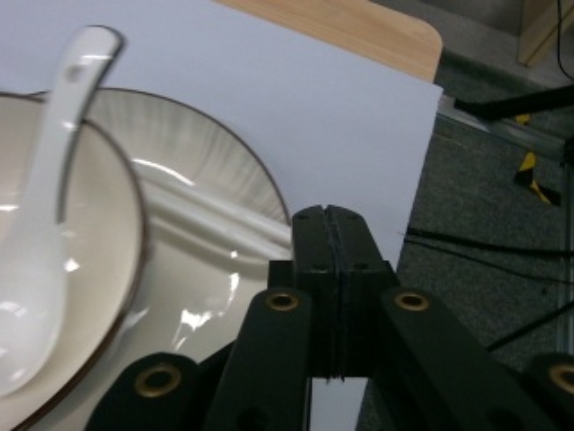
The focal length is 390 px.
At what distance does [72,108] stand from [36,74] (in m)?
0.135

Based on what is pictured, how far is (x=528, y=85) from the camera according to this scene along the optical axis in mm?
1211

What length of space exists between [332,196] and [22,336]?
0.497 ft

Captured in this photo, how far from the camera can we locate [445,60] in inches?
47.93

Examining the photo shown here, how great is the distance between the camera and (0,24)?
0.798ft

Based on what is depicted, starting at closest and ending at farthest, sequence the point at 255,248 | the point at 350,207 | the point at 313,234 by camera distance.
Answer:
the point at 313,234, the point at 255,248, the point at 350,207

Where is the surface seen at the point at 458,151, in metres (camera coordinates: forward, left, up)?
(1.063, -0.471, 0.175)

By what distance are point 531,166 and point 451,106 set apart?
0.911ft

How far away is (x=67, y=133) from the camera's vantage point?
12.9 centimetres

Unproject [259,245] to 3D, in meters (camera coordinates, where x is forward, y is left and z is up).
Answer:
(0.178, 0.013, -0.013)

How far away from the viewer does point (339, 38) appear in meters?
0.308

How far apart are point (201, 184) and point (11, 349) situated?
0.102 meters

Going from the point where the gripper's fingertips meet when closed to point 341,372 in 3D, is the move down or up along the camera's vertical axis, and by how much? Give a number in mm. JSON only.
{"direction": "down", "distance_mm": 27}

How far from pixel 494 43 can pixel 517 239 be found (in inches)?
28.54

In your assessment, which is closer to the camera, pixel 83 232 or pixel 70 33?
pixel 83 232

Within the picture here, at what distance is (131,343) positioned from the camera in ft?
0.546

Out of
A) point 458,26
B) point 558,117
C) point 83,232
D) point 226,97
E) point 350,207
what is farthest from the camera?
point 458,26

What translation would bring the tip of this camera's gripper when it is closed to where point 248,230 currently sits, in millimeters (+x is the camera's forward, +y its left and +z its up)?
(70, 28, -1)

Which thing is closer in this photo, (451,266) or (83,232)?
(83,232)

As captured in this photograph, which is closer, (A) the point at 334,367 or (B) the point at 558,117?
(A) the point at 334,367

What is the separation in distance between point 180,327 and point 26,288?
6.1cm

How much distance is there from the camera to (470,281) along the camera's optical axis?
2.939 feet

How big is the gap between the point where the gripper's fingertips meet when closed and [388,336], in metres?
0.047

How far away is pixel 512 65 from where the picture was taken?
1.247 meters

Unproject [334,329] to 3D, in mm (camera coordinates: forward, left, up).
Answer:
(82, -10, -24)

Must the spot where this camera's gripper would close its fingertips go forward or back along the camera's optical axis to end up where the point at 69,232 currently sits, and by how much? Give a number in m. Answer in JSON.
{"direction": "forward", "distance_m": 0.026}

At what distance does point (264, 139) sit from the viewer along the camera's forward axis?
22.8 centimetres
